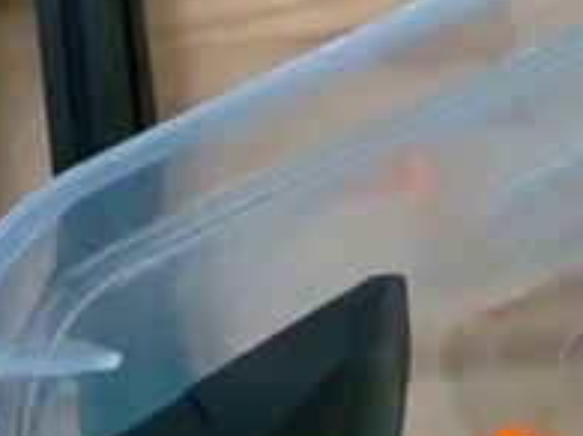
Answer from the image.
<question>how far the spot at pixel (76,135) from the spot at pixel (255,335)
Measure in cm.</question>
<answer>Roughly 7.0 centimetres</answer>
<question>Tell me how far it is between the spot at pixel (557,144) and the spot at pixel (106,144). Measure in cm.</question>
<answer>Roughly 11.7 centimetres</answer>
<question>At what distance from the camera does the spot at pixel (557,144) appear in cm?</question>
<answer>Roughly 24.3 centimetres</answer>
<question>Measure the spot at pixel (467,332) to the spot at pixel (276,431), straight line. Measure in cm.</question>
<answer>Roughly 18.2 centimetres</answer>
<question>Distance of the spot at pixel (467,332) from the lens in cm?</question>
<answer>Roughly 24.8 centimetres</answer>
